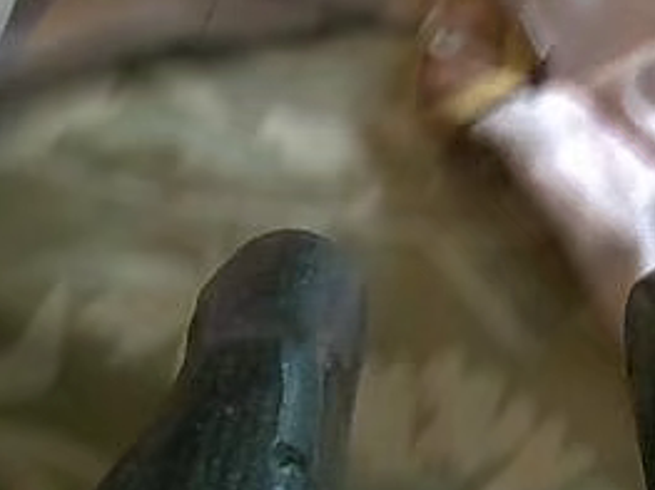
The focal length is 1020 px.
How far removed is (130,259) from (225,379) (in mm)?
288

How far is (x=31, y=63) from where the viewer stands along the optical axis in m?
0.36

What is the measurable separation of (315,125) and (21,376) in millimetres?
140

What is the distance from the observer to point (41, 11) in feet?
1.18

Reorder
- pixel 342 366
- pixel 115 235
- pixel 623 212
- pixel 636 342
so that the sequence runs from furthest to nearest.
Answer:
1. pixel 115 235
2. pixel 623 212
3. pixel 636 342
4. pixel 342 366

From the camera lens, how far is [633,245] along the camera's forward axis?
29.6 cm

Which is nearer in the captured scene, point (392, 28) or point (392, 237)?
point (392, 237)

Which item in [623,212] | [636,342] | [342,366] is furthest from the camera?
[623,212]

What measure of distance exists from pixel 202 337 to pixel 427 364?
24.6 cm

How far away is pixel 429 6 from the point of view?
0.38 meters

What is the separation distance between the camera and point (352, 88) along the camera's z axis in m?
0.37

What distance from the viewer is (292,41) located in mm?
392

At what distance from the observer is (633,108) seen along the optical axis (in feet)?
1.06

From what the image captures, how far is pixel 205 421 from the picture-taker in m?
0.07

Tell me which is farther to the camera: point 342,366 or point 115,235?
point 115,235

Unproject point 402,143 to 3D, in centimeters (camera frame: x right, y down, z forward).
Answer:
(2.7, -3.6, 35.4)

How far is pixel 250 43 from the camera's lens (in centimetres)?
39.0

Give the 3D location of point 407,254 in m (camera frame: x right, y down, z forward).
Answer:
(0.027, 0.004, 0.333)

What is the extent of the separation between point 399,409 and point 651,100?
0.13 metres

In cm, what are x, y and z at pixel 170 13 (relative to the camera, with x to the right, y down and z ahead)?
(-5.7, -8.4, 37.2)

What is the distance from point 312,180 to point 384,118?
0.04m

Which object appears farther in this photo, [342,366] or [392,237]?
[392,237]

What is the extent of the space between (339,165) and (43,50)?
0.11 m
